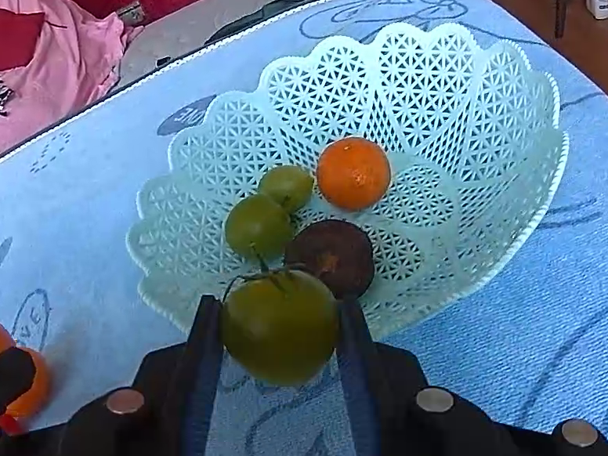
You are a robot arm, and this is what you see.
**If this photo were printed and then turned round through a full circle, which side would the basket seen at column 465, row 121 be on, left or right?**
Right.

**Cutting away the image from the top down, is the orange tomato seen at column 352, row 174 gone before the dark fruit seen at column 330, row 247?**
Yes.

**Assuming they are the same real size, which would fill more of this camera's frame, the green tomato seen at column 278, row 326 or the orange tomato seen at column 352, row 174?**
The green tomato.

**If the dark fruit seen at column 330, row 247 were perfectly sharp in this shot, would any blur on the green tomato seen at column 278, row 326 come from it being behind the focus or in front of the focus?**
In front of the focus.

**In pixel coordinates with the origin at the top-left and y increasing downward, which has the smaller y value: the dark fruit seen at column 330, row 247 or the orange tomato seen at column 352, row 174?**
The orange tomato.

